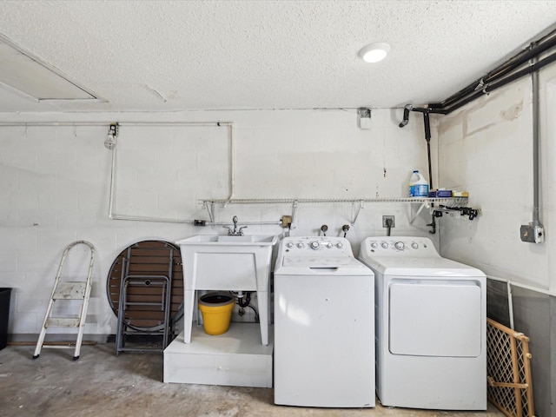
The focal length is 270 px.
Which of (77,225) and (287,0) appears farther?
(77,225)

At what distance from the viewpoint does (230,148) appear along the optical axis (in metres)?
2.50

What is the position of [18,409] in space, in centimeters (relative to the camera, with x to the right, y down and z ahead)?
(-162, 126, 167)

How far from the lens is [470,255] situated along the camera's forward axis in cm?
202

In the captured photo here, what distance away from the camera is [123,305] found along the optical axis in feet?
7.70

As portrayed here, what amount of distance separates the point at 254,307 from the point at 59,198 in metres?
2.12

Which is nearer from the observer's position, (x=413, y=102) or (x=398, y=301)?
(x=398, y=301)

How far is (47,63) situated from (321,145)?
207 cm

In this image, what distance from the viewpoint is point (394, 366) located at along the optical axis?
166 centimetres

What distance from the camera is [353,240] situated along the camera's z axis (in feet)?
7.96

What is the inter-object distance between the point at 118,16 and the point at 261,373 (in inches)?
89.3

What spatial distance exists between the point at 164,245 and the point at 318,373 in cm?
168

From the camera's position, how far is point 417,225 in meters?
2.42

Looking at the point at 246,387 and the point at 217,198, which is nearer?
the point at 246,387

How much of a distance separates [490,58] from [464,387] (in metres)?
2.03

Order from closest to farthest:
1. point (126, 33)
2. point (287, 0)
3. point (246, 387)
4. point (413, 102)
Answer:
point (287, 0) → point (126, 33) → point (246, 387) → point (413, 102)

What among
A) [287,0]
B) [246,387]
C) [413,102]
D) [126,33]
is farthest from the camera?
[413,102]

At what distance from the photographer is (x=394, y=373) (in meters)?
1.66

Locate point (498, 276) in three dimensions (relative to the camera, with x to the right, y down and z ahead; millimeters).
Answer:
(1467, 454, 1775)

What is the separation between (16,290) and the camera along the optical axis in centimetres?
251

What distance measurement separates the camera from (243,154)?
250 cm

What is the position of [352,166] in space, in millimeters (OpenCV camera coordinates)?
(687, -389, 2463)

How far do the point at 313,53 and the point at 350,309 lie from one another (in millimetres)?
1577
